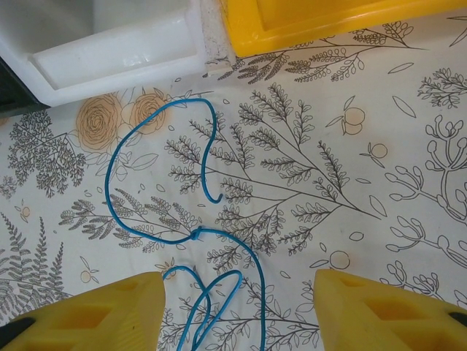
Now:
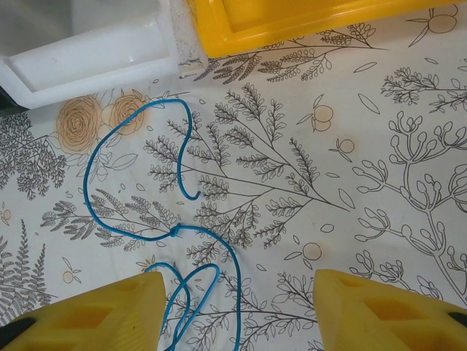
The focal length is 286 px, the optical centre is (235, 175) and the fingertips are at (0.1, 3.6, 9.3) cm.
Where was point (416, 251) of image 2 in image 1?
[453, 263]
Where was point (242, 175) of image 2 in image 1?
[267, 179]
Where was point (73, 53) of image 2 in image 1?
[97, 51]
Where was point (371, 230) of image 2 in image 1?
[403, 240]
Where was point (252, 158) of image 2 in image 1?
[278, 161]
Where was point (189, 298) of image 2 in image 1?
[209, 303]
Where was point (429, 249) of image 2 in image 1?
out of view
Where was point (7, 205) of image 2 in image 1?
[26, 202]
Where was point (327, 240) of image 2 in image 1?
[356, 248]
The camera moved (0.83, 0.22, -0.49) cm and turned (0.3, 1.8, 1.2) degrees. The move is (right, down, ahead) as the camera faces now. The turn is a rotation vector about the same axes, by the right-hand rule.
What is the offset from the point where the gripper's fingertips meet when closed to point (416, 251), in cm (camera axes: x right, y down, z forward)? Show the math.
Match in image 1: (453, 263)
Lens distortion: small
Without the rotation = (453, 263) rotated by (-0.3, -1.8, -1.2) degrees = (441, 258)
Shift in x = 441 - 416 = 25 px
Pixels from centre = 441 - 235 = 206 px
Depth = (focal length * move right - pixels from centre * move ahead) / shift = (286 * 0.83 - 206 * (-0.49)) / 25 = (237.38 - (-100.94)) / 25 = 338.32 / 25 = 13.5 cm
Right of the camera ~ 8.7 cm
Down from the camera ~ 3.6 cm
Offset = (right, down, depth) - fingertips = (8.7, 3.6, 13.5) - (0.1, 3.6, 9.3) = (8.6, 0.0, 4.2) cm
Between the fingers? no
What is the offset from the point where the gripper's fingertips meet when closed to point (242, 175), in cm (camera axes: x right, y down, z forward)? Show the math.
Match in image 1: (267, 179)
Lens distortion: small
Without the rotation = (267, 179) rotated by (-0.3, -1.8, -1.2) degrees = (258, 180)
Shift in x = 258 - 242 = 16 px
Pixels from centre = 258 - 235 = 23 px
Depth = (focal length * move right - pixels from centre * move ahead) / shift = (286 * 0.83 - 23 * (-0.49)) / 16 = (237.38 - (-11.27)) / 16 = 248.65 / 16 = 15.5 cm
Right of the camera = (x - centre x) * depth / focal length = (242 - 235) * 15.5 / 286 = 0.4 cm
Down from the camera = (y - centre y) * depth / focal length = (175 - 175) * 15.5 / 286 = 0.0 cm
Offset = (right, down, depth) - fingertips = (0.4, 0.0, 15.5) - (0.1, 3.6, 9.3) = (0.3, -3.6, 6.2) cm
Between the fingers? no
